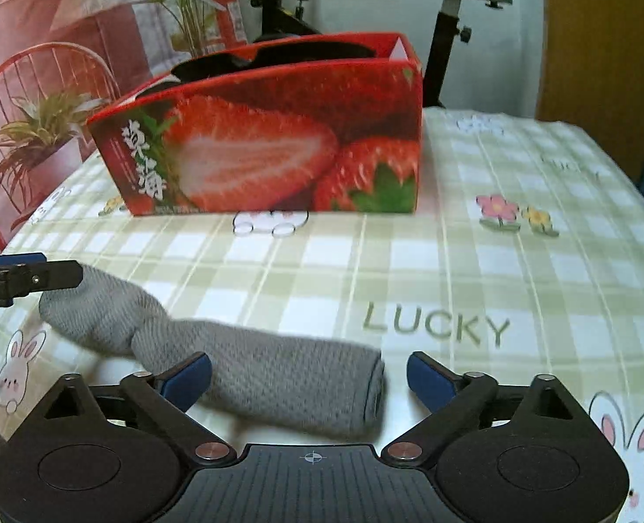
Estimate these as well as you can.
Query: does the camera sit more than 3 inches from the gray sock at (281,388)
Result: yes
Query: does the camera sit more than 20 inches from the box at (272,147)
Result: no
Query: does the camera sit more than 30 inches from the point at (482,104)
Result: yes
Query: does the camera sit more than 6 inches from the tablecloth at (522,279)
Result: yes
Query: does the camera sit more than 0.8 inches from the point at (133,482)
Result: yes
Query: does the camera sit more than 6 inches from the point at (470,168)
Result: yes
